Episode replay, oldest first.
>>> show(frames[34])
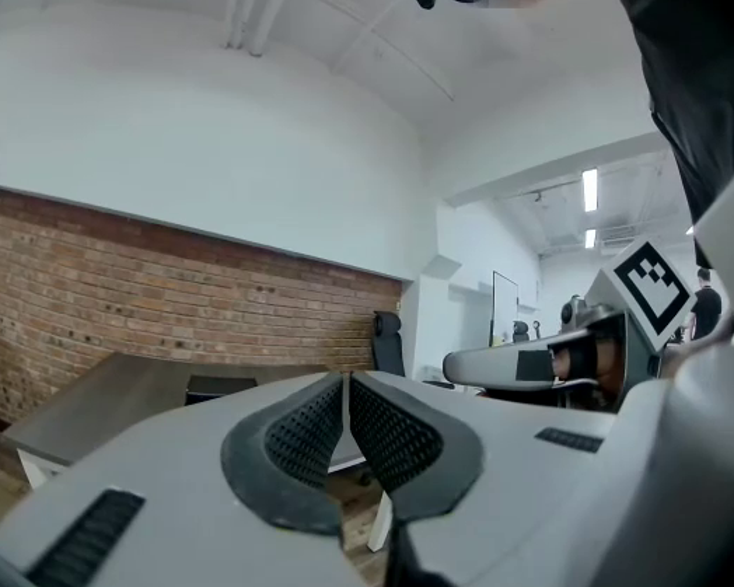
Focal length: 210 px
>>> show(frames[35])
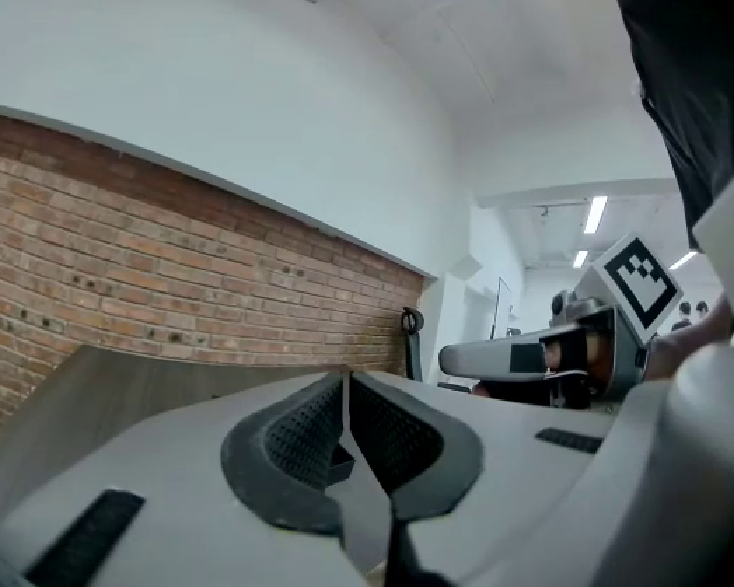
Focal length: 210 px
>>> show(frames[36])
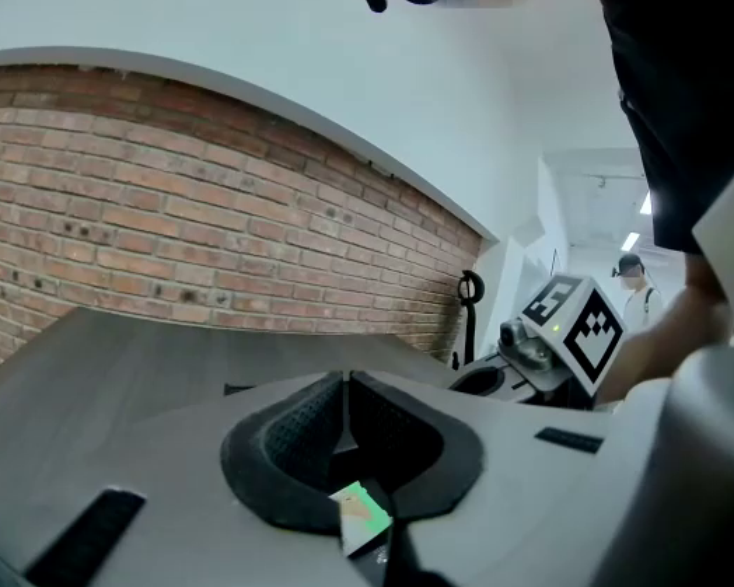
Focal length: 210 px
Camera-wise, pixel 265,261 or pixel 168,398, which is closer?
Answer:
pixel 168,398
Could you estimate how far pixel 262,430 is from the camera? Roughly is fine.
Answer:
2 inches
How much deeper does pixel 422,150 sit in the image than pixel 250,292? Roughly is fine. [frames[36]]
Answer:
4 inches
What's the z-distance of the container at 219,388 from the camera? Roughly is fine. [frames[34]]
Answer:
23 inches
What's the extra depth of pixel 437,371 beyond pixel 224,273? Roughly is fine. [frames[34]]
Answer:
24 inches
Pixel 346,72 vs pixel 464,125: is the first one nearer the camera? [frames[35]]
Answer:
yes
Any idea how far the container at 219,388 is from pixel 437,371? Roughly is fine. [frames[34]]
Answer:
58 inches
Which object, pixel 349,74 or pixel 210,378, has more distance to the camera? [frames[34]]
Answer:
pixel 349,74
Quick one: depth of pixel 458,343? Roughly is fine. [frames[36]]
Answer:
55 inches
